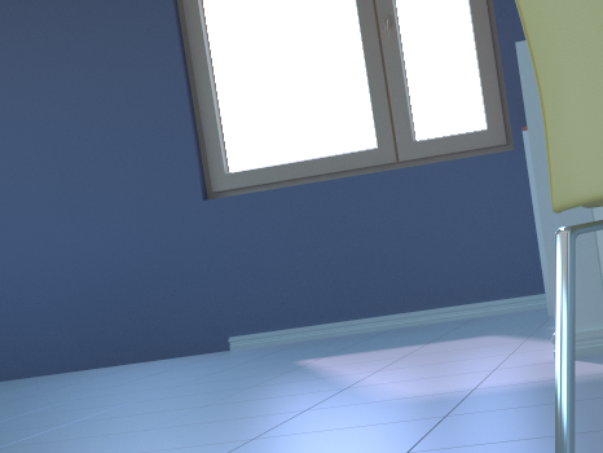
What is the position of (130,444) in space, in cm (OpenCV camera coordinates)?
(-36, 47, 248)

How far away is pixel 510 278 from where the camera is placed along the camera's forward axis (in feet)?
16.6

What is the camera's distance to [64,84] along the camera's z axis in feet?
18.6

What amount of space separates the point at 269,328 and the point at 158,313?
0.56m

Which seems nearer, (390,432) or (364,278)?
(390,432)

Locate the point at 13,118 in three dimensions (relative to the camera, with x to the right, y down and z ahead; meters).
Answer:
(-1.37, -0.51, 5.76)

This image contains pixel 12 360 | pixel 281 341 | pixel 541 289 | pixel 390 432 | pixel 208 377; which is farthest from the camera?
pixel 12 360

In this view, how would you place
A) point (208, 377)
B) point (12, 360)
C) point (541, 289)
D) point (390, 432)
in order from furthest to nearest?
point (12, 360), point (541, 289), point (208, 377), point (390, 432)

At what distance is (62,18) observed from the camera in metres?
5.67

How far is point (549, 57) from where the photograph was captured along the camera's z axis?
3.65ft

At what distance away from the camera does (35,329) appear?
5.73 meters

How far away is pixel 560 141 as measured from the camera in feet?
3.66

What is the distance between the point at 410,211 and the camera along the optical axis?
518 centimetres

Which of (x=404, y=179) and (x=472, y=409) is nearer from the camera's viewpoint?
(x=472, y=409)

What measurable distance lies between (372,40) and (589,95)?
14.0ft

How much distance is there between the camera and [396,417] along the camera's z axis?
2.23m

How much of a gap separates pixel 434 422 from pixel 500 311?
9.96 ft

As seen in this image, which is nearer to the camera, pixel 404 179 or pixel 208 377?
pixel 208 377

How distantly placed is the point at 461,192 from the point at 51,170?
6.53 feet

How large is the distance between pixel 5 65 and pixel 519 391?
4057 mm

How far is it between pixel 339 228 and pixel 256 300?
52 centimetres

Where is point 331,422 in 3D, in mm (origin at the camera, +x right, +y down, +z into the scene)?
(61, 397, 2311)

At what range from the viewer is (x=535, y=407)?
2.07 m
